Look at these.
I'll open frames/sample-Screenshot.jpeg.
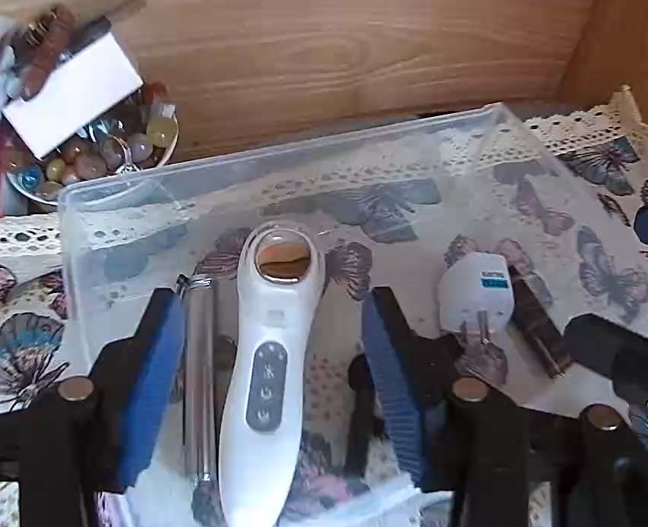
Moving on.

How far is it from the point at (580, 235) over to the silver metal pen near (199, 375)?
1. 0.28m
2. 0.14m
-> 1. 0.28m
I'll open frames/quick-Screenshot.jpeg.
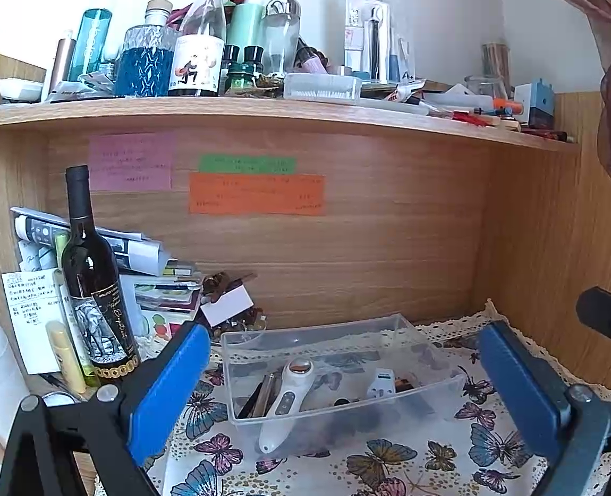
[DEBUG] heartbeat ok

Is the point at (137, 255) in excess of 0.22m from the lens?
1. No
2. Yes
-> 2. Yes
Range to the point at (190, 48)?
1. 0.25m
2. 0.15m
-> 1. 0.25m
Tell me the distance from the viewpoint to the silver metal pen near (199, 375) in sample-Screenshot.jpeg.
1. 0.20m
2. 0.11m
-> 1. 0.20m
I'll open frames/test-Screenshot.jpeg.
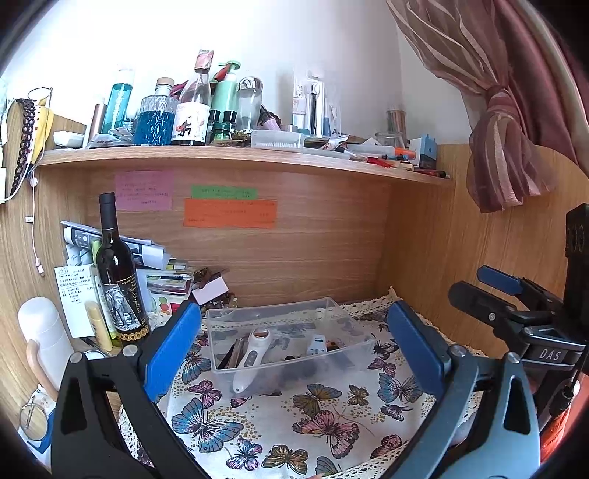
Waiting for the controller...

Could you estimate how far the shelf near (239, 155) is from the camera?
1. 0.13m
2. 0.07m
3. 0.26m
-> 3. 0.26m
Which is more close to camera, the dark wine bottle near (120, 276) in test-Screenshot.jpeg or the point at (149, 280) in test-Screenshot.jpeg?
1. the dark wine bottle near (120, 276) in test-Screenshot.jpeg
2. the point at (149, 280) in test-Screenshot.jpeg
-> 1. the dark wine bottle near (120, 276) in test-Screenshot.jpeg
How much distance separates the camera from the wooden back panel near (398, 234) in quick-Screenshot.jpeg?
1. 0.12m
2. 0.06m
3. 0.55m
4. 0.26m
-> 3. 0.55m
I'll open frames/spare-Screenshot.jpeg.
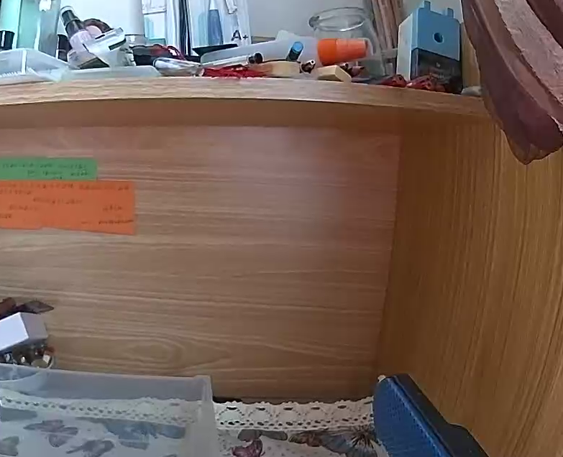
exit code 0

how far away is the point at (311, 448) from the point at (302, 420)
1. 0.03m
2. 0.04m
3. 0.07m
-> 2. 0.04m
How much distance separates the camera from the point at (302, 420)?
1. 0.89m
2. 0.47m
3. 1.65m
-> 2. 0.47m
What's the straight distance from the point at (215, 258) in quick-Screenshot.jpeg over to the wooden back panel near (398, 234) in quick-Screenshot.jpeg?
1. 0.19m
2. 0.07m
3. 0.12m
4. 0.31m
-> 4. 0.31m
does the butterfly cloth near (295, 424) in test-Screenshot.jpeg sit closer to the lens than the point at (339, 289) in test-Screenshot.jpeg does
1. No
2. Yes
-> 2. Yes
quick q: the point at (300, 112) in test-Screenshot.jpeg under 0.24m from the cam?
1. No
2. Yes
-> 1. No
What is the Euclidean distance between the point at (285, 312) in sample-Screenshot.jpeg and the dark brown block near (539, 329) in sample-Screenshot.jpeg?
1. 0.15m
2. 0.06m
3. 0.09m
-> 1. 0.15m
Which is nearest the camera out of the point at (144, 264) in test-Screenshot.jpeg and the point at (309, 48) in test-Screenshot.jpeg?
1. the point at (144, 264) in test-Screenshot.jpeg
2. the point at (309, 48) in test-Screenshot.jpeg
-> 1. the point at (144, 264) in test-Screenshot.jpeg
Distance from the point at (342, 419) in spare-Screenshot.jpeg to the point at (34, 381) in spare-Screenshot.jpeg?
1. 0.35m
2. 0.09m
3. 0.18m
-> 1. 0.35m
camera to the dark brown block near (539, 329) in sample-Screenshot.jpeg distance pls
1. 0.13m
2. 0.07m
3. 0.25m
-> 3. 0.25m
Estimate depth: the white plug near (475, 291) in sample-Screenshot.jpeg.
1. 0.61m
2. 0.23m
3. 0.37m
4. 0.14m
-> 2. 0.23m
